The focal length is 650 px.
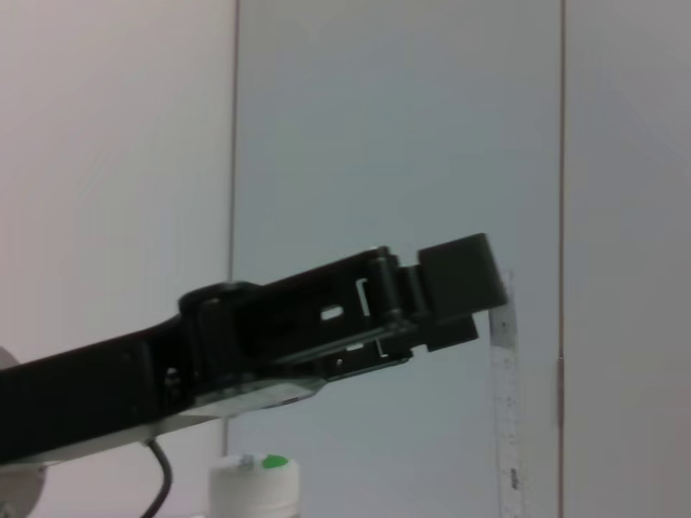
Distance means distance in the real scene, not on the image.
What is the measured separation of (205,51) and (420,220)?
1.211 ft

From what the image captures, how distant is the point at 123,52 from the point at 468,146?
1.313 feet

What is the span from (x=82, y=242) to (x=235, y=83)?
26.7cm

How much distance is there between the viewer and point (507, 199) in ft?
1.697

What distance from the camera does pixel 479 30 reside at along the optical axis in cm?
55.2

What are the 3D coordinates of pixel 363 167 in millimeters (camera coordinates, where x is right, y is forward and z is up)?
(10, 635, 91)

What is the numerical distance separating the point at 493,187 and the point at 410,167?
0.301ft

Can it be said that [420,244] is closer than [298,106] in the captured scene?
Yes

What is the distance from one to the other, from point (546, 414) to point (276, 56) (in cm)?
49.0

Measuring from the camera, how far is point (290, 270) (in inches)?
27.50

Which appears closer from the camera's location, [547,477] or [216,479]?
[216,479]

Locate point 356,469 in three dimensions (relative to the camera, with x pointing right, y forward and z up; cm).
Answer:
(0.3, 60.7, -19.3)

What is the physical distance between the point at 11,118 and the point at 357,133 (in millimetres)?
334

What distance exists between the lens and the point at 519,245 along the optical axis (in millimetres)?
506

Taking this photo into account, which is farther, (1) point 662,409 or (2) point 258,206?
(2) point 258,206

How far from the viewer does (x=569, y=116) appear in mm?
488

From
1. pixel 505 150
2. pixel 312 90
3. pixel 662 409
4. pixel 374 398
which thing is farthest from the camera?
pixel 312 90

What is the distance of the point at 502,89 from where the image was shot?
1.742 feet

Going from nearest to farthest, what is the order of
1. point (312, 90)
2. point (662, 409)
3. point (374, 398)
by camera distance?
point (662, 409) < point (374, 398) < point (312, 90)

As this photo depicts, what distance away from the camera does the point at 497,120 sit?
20.93 inches

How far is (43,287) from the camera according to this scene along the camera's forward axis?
65.2 centimetres

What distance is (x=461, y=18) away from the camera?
22.30 inches

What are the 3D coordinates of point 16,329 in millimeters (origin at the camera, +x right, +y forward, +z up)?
(-323, 635, -66)
